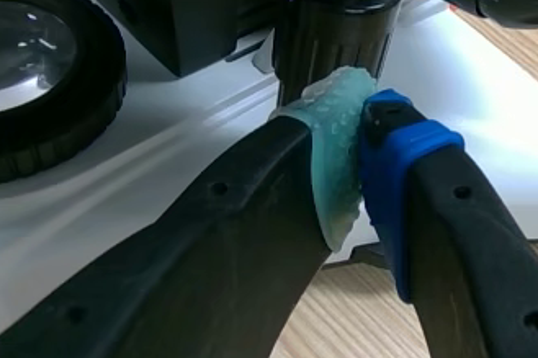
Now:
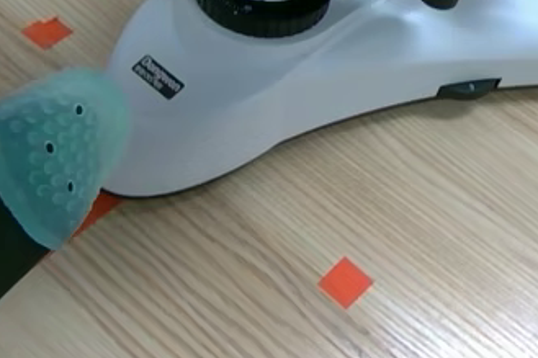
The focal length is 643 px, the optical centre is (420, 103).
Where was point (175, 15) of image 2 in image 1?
out of view
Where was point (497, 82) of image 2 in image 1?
hidden
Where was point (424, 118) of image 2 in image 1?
[331, 293]
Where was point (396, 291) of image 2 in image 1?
out of view
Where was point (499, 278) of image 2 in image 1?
out of view
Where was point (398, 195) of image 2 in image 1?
out of view
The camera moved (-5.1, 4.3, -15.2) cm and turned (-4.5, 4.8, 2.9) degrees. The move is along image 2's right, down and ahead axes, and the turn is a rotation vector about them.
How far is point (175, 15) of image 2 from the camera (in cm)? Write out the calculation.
Match in image 1: out of view, so can't triangulate
Estimated depth ~ 29.1 cm
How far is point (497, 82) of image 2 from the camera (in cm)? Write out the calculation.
Match in image 1: hidden, so can't triangulate
Estimated depth ~ 38.9 cm
